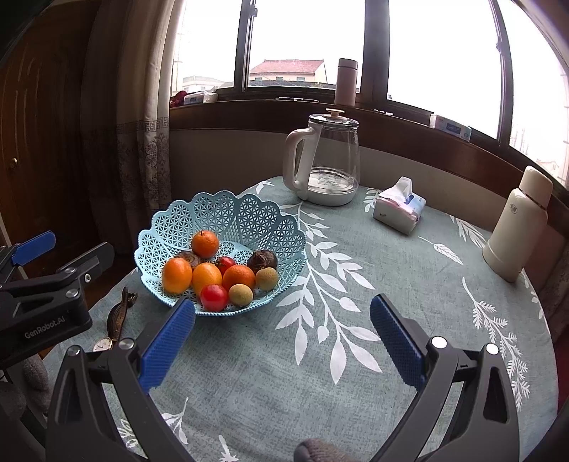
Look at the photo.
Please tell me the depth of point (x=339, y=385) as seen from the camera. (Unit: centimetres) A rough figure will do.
Looks like 17 centimetres.
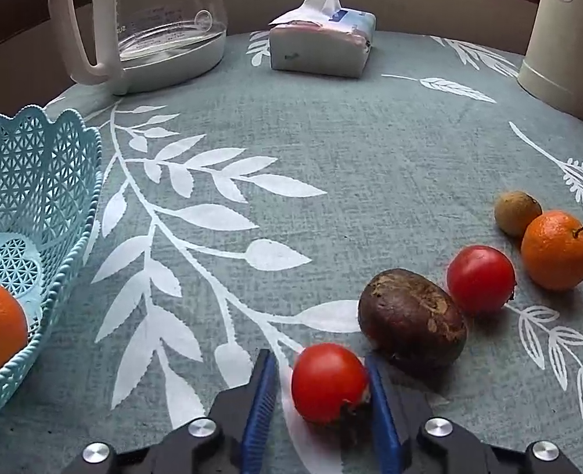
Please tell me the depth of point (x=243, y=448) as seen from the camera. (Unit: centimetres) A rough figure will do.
Looks like 7 centimetres.
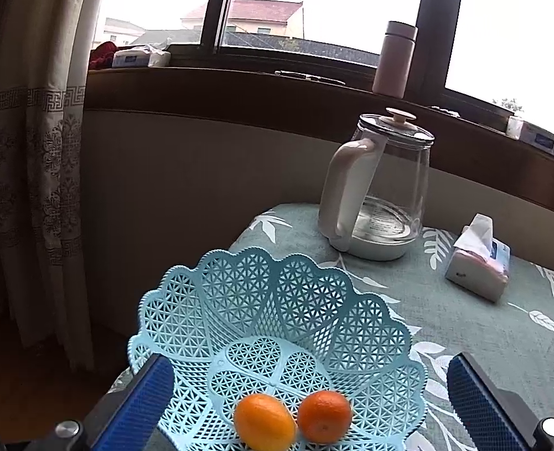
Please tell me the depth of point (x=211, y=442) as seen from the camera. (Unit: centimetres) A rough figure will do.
Looks like 18 centimetres.
